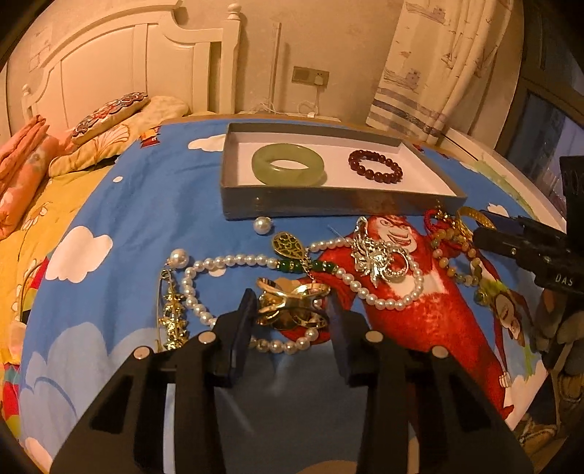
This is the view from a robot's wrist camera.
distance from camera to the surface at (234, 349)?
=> It's roughly 7.1cm from the lens.
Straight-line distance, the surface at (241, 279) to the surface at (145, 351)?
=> approx 8.7cm
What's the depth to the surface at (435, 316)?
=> That's 13.3cm.
